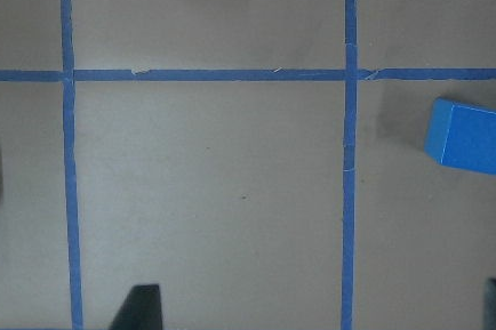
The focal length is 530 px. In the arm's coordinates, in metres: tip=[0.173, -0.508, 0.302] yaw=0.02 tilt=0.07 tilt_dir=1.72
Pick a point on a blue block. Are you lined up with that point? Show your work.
Blue block: pixel (469, 137)
Going straight down, the gripper lands at: (298, 153)
Offset right in the image: about 0.131 m
Offset up in the image: about 0.017 m
Image right, in the arm's axes = (cos(yaw), sin(yaw)) = (cos(0.02), sin(0.02)) = (1.000, 0.020)
Image up, in the arm's axes = (-sin(yaw), cos(yaw)) = (-0.020, 1.000)
Move = offset right * image right + offset up * image up = 0.131 * (1.000, 0.020) + 0.017 * (-0.020, 1.000) = (0.131, 0.020) m
Goal = tip + move = (0.173, -0.508) + (0.131, 0.020) = (0.304, -0.488) m
Distance to move = sqrt(0.131^2 + 0.020^2) = 0.133 m
Lined up (within 0.02 m)? 0.133 >= 0.02, so no
